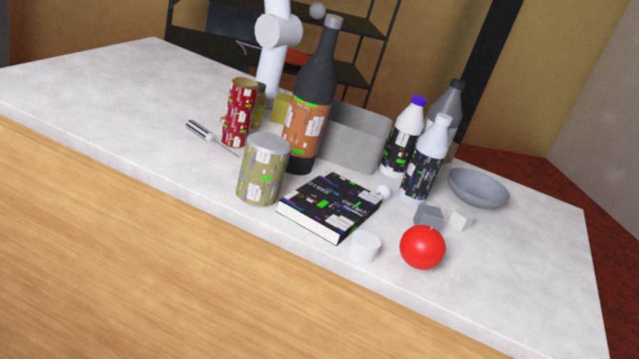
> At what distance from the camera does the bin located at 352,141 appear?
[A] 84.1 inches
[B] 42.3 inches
[B]
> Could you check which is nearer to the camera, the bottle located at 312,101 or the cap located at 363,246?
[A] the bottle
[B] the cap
[B]
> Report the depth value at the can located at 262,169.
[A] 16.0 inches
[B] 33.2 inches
[B]
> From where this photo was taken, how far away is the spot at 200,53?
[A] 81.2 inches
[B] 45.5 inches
[A]
